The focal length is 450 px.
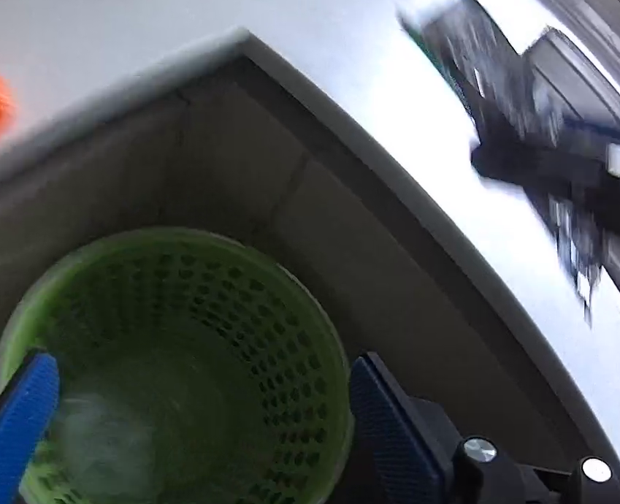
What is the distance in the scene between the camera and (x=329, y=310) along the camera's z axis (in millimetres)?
391

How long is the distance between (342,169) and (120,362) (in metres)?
0.352

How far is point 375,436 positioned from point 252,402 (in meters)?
0.425

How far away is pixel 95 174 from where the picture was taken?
24.9 cm

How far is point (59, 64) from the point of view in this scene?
7.52 inches

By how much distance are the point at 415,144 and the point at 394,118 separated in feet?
0.064

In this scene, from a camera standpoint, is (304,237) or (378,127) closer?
(378,127)

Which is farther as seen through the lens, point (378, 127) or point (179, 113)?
point (179, 113)

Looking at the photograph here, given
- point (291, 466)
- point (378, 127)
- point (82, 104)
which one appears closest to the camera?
point (82, 104)

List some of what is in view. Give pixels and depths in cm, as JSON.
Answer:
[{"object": "green perforated bin", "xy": [182, 401], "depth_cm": 49.5}]

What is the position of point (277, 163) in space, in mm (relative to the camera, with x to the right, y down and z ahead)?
(-22, -63, 317)

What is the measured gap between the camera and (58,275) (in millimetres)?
285

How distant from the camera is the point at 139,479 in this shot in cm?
42.8

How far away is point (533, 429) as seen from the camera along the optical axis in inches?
10.48

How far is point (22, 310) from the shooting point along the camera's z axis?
26.7cm

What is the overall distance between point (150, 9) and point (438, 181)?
195mm

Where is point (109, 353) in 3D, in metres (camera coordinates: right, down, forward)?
(-0.219, 0.116, 0.456)

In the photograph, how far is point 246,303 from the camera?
1.330 ft
